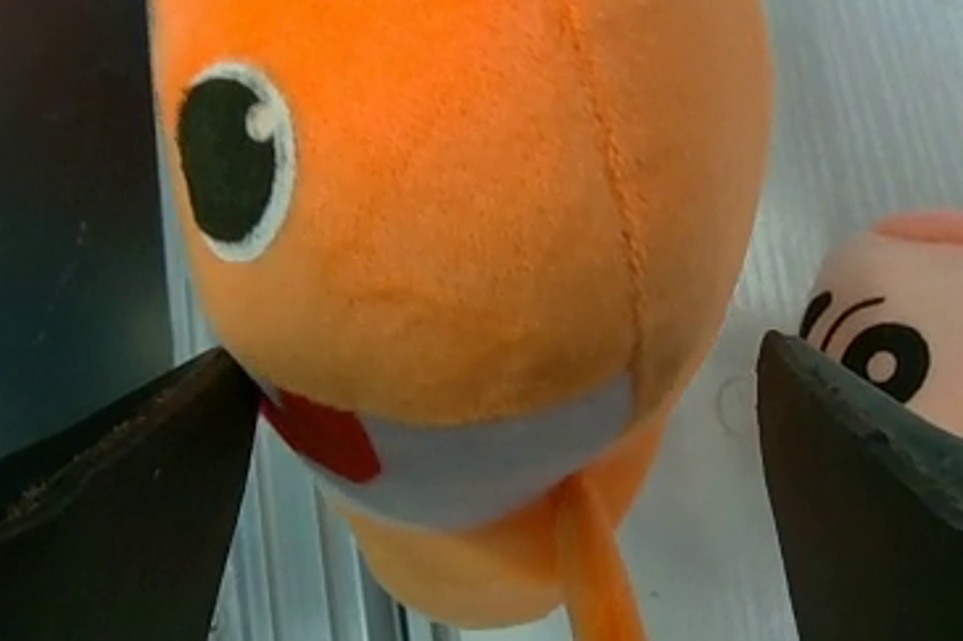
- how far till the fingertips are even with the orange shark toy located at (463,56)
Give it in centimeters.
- roughly 0.8 cm
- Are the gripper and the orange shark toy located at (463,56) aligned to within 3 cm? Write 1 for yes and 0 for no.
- 0
